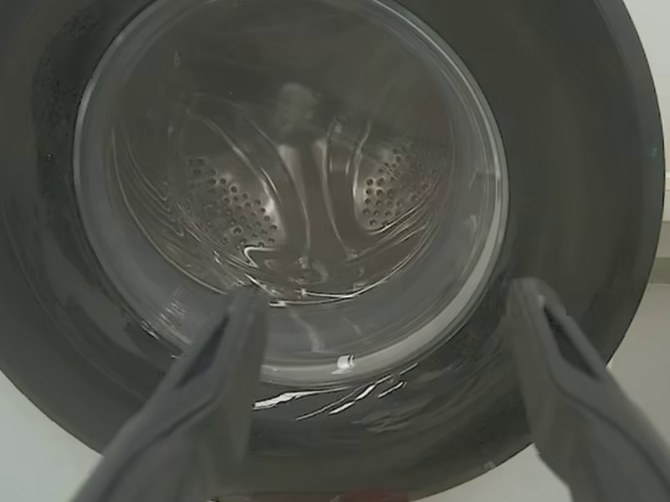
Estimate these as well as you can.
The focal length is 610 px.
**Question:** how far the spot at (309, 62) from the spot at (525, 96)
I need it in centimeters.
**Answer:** 16.2cm

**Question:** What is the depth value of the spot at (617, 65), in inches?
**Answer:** 13.2in

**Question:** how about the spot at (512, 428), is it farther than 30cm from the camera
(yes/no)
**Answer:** yes

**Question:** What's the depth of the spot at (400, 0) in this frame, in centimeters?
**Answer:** 38.9cm

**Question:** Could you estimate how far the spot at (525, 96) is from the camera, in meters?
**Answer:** 0.384m

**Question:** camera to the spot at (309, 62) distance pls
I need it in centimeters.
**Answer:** 44.9cm

